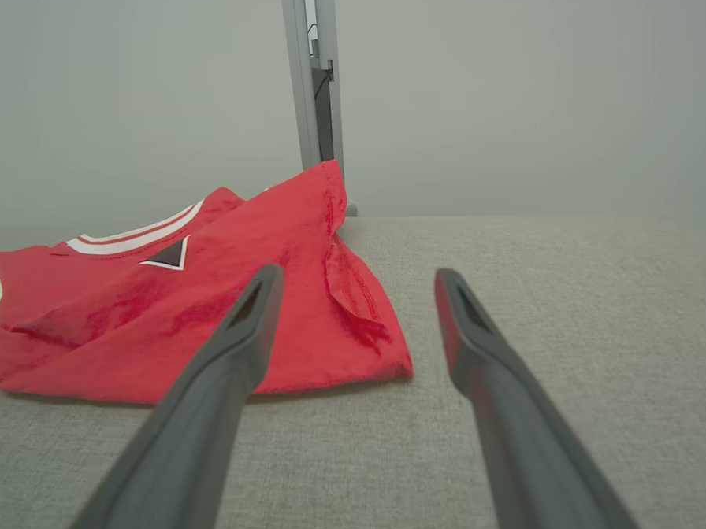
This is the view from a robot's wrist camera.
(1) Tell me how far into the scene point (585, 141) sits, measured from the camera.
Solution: It's roughly 67.5 centimetres from the lens.
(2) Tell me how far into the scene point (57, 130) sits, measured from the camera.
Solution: It's roughly 75.3 centimetres from the lens.
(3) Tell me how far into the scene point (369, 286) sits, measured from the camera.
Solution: It's roughly 27.5 centimetres from the lens.
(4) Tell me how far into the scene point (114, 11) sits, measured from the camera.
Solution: It's roughly 64.9 centimetres from the lens.
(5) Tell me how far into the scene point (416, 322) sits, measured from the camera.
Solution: It's roughly 25.2 centimetres from the lens.
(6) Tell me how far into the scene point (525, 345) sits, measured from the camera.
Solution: It's roughly 23.0 centimetres from the lens.
